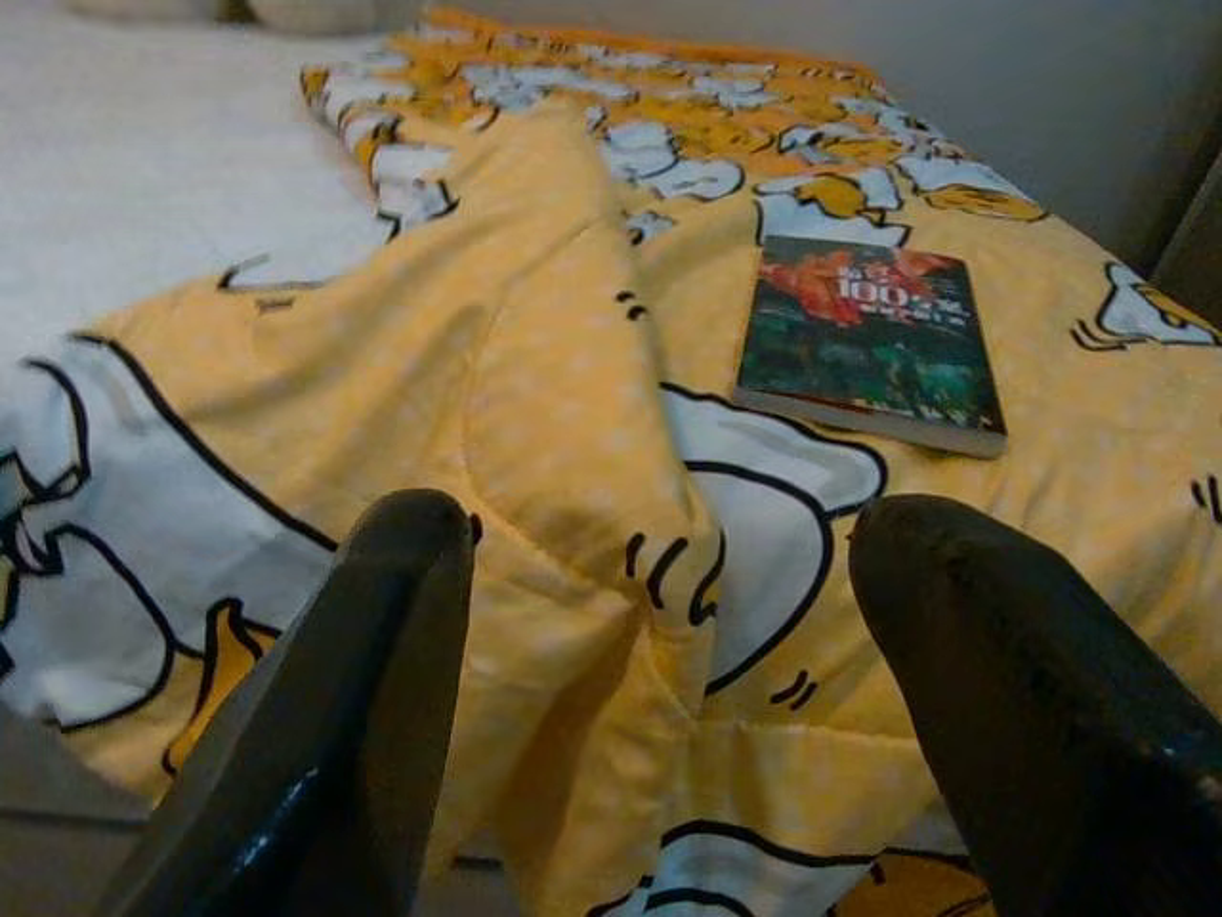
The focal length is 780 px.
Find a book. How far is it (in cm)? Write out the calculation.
Location: (863, 339)
Endpoints: (751, 313), (987, 361)
Span in pixels = √((987 - 751)² + (361 - 313)²) = 241 px
True span ≈ 13.6 cm
Distance from the camera = focal length · true span / span in pixels = 780 · 13.6 / 241 = 44.0 cm
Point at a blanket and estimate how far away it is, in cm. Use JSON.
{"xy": [680, 725], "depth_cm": 32.1}
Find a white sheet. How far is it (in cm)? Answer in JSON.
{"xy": [167, 157], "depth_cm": 68.8}
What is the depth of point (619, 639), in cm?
31.1
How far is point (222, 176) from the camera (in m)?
0.65
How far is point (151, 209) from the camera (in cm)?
58.3
